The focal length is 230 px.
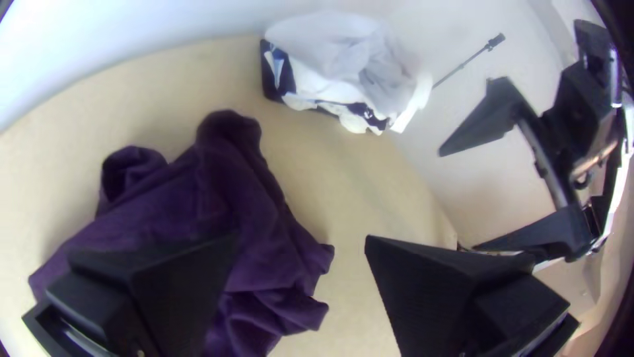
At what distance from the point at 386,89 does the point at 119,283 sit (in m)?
0.358

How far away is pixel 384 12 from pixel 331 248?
85.2 centimetres

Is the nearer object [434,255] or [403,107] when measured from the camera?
[434,255]

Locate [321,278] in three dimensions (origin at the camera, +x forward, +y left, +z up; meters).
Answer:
(0.256, -0.024, -0.115)

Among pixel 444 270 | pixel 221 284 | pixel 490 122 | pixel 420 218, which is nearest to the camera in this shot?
pixel 444 270

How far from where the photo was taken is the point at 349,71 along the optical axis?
277 millimetres

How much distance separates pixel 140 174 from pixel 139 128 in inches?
3.58

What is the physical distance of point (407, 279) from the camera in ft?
0.232

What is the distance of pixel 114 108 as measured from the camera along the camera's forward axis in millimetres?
193

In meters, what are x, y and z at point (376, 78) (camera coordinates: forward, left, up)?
(0.298, -0.112, 0.154)

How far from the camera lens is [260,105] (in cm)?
33.0

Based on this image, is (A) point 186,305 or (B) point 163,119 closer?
(A) point 186,305

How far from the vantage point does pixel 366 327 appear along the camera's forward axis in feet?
0.841

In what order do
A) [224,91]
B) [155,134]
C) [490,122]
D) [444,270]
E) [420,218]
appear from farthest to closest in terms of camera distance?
[420,218] > [224,91] > [155,134] > [490,122] > [444,270]

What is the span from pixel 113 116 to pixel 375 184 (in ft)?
1.389

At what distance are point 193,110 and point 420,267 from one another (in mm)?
290

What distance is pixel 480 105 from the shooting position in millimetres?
132

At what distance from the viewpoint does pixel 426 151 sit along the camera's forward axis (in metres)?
0.684

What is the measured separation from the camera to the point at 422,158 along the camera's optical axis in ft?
2.287

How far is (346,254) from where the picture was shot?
296mm

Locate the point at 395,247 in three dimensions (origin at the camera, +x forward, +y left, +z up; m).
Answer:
(0.080, -0.036, -0.025)

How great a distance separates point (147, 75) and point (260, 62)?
214 mm
